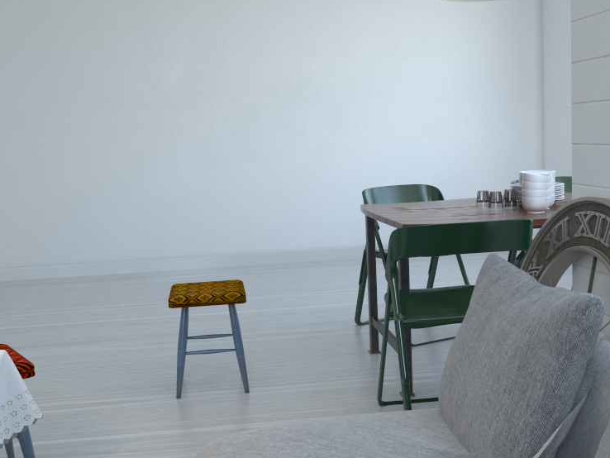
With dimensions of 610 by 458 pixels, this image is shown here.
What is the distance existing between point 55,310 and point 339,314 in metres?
2.43

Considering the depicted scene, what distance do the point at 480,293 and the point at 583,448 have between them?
535mm

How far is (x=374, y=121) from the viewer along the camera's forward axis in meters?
7.94

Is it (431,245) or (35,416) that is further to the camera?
(431,245)

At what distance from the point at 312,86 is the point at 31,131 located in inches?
117

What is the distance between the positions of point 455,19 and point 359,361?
479cm

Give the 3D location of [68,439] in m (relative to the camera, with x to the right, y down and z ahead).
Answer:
(-1.13, 1.00, 3.48)

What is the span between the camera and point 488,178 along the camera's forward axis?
26.9ft

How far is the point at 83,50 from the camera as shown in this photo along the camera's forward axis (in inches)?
294

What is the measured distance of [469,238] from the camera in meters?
3.13

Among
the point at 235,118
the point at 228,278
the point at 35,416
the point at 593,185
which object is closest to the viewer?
the point at 35,416

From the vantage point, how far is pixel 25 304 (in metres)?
6.44

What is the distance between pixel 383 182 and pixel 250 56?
6.48 feet

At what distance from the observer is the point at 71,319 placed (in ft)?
19.1

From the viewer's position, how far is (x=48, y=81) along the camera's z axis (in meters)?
7.45

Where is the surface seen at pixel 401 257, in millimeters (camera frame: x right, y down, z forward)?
(416, 123, 3192)

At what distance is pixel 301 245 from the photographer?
801cm

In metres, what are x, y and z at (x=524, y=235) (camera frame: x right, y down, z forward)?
(0.95, 0.03, 3.21)

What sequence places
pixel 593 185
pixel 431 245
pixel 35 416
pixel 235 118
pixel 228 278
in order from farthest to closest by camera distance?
pixel 235 118 → pixel 228 278 → pixel 431 245 → pixel 593 185 → pixel 35 416

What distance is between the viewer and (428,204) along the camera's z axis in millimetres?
4582

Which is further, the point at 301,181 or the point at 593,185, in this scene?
the point at 301,181

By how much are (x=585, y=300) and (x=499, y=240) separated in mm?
1475

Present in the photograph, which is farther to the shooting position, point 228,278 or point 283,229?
point 283,229
